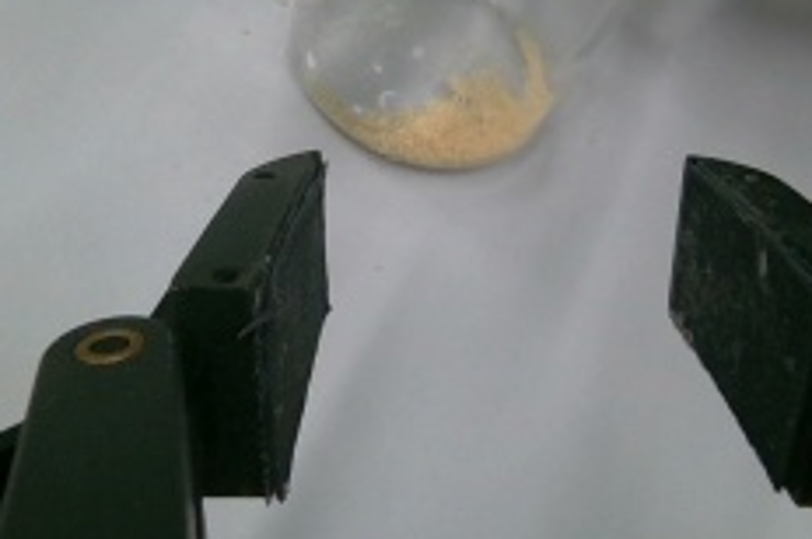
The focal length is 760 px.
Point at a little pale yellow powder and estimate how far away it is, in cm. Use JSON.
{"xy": [456, 124], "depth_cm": 19.3}
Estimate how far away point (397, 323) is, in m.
0.181
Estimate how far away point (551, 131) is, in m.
0.226
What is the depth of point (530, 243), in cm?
20.4
